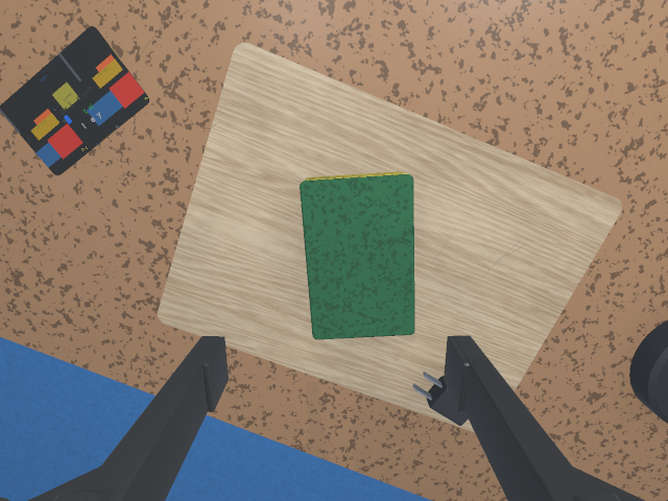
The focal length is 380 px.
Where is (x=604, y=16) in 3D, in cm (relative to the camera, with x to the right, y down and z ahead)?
(16.4, -14.2, 22.7)

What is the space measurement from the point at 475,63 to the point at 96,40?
0.24 m

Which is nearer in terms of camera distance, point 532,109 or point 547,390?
point 532,109

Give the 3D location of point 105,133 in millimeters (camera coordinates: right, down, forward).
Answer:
(-151, -78, 248)

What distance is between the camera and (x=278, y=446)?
109.7 cm

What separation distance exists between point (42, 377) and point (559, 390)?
126.9 cm

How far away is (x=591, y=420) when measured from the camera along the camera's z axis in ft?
0.98

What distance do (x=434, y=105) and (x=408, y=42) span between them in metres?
0.04

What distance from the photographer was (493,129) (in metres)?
0.24

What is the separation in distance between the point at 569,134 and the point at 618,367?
18.3 centimetres

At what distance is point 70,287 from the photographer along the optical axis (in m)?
0.28

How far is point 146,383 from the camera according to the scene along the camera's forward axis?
0.975 feet

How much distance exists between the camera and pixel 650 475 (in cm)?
31.3

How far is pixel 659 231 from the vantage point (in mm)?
261

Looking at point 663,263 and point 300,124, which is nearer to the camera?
point 300,124

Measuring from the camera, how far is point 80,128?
248 millimetres
